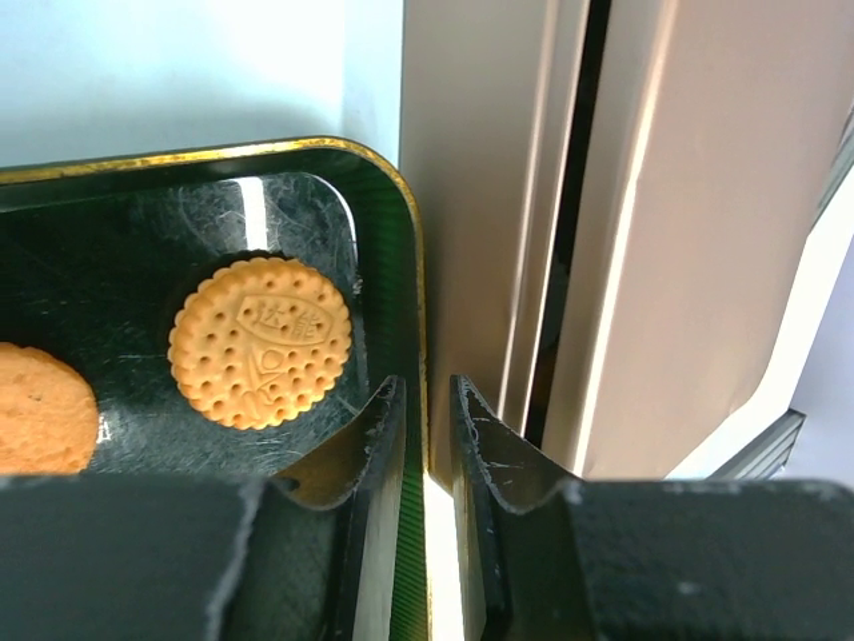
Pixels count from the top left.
remaining stroke from the gripper tips to the tray seen at <108, 241> ... 0.8 cm
the tray seen at <108, 241> L/R of the gripper ... left
